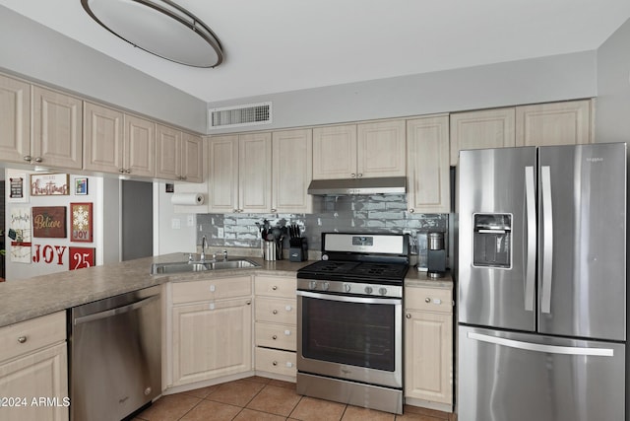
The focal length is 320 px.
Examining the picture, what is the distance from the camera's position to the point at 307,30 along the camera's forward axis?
6.40ft

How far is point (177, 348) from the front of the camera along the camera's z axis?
97.5 inches

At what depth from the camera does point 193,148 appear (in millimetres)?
3244

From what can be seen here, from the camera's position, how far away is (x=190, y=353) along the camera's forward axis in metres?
2.52

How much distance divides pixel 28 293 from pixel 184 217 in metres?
1.92

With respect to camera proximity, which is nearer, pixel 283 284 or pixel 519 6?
pixel 519 6

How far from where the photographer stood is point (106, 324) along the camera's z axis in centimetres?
197

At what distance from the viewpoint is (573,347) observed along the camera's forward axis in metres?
1.79

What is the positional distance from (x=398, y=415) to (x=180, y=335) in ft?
5.60

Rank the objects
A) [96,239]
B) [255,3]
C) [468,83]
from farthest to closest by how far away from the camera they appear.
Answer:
[96,239], [468,83], [255,3]

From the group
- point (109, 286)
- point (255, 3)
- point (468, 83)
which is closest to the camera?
point (255, 3)

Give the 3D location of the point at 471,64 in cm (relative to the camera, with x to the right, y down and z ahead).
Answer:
(118, -110, 243)

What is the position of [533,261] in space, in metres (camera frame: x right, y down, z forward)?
(1.25, 0.29, 1.86)

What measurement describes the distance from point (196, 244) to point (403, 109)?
2.64m

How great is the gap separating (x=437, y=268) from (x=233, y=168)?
6.94 feet

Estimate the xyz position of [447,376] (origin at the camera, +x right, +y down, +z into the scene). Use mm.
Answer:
(924, 1155, 2252)

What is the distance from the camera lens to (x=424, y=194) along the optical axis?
8.61 feet

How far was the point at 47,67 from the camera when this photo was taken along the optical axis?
1966 mm

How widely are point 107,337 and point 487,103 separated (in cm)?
305

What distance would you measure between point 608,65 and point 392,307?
82.9 inches

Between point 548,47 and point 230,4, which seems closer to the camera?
point 230,4

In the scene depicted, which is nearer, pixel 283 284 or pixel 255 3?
pixel 255 3

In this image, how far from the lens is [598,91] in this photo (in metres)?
2.19
